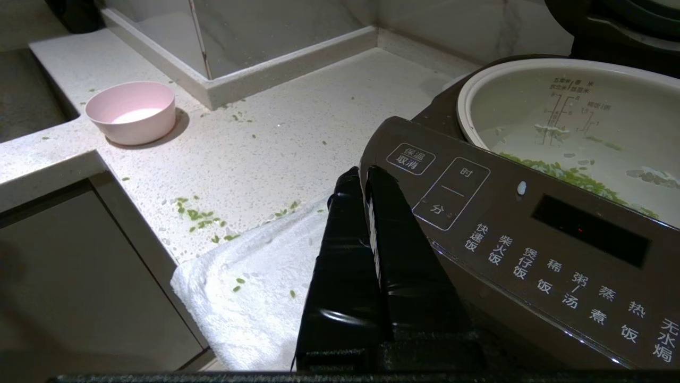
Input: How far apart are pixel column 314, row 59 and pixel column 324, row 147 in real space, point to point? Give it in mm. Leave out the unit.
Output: 251
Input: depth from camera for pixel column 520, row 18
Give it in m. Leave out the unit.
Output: 0.547
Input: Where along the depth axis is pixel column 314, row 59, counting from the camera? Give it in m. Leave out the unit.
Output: 0.657
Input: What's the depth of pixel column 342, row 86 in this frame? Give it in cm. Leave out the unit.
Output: 63.0
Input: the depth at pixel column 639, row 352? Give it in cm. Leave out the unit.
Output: 11.2
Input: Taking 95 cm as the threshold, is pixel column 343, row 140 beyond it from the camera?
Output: No
